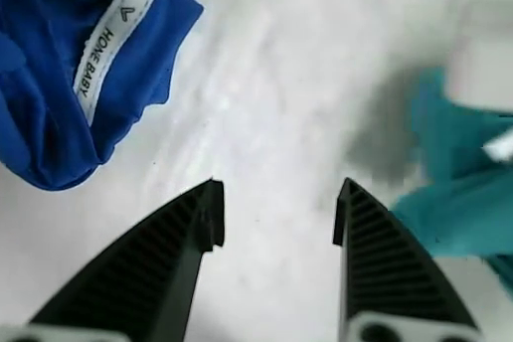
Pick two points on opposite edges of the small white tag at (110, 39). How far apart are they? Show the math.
Physical size ≈ 1.0 cm
Edges: (92, 30), (122, 45)
Apparent size = √((122 − 92)² + (45 − 30)²) = 34 px
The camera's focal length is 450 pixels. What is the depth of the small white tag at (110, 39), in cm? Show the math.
Distance = focal length × physical size / apparent size = 450 × 1.0 / 34 = 13.2 cm
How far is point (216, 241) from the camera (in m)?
0.129
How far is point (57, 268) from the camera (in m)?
0.218
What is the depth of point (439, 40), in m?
0.166
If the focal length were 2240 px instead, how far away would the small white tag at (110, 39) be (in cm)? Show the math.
Distance = focal length × physical size / apparent size = 2240 × 1.0 / 34 = 65.9 cm
